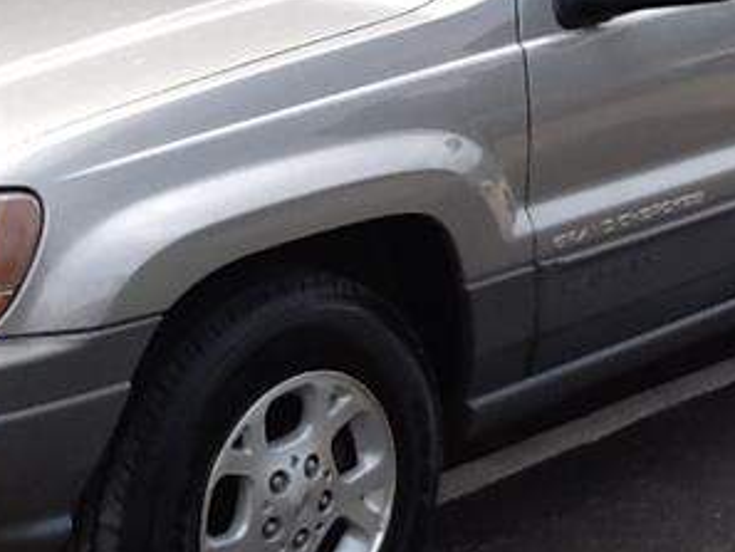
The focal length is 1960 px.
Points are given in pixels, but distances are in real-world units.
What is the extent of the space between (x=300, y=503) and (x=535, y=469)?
4.24 ft

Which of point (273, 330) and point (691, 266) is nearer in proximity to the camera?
point (273, 330)

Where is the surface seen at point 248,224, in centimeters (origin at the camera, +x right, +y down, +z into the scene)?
(-20, -9, 334)

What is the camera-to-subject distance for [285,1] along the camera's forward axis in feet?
12.3

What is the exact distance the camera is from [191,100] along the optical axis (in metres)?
3.32

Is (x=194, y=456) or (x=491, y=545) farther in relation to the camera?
(x=491, y=545)

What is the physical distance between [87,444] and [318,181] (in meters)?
0.62

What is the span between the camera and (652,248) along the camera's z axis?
4.16 m

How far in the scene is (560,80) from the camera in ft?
12.7

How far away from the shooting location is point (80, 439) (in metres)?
3.19

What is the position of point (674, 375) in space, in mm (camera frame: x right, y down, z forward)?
(846, 273, 5403)

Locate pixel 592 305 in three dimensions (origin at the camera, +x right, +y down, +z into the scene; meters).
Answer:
(0.47, 0.06, 4.07)

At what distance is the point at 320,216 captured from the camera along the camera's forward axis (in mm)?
3462

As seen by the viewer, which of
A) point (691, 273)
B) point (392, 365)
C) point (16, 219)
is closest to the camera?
point (16, 219)

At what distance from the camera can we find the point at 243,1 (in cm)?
373

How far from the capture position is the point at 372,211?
11.7 ft

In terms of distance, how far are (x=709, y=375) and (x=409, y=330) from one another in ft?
6.21

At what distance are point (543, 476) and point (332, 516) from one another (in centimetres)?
116

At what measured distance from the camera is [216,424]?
3379 millimetres

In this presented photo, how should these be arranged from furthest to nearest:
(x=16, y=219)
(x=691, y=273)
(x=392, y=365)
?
(x=691, y=273) → (x=392, y=365) → (x=16, y=219)

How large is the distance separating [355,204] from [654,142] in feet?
2.88

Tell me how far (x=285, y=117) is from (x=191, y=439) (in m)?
0.58
